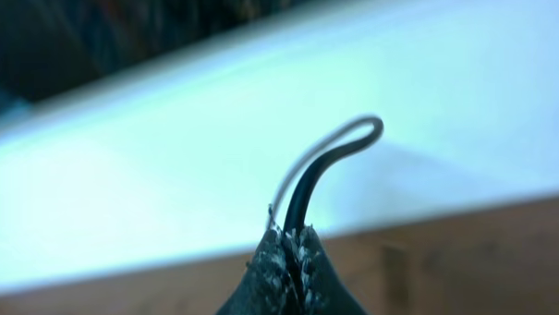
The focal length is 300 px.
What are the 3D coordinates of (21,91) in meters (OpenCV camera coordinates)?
(-0.456, -0.116, 0.530)

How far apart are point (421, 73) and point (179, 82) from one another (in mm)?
314

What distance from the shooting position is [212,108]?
0.420 metres

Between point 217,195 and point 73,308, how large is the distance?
42.4 cm

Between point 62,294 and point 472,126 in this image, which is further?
point 62,294

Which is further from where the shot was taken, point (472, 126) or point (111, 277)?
point (111, 277)

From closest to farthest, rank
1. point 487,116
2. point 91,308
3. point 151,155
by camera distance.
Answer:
1. point 487,116
2. point 151,155
3. point 91,308

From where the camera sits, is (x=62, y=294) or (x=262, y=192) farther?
(x=62, y=294)

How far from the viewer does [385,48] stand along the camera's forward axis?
1.168 feet

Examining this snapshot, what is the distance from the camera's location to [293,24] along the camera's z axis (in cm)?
35.9

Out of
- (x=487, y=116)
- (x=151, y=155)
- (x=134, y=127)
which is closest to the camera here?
(x=487, y=116)

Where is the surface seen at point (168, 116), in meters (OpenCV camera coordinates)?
(-0.160, -0.059, 0.433)

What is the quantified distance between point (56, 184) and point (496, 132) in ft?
2.355

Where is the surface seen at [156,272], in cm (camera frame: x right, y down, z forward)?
(-25.7, 24.0, 62.9)

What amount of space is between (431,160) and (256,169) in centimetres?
27.3

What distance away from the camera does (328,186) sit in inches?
19.63

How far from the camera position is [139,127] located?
17.61 inches

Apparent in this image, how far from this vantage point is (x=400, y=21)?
13.26 inches

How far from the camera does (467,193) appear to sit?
19.45 inches

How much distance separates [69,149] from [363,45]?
0.471m

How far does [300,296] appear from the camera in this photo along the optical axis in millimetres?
63

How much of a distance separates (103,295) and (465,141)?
74.1 cm

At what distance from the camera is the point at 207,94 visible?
40.7cm
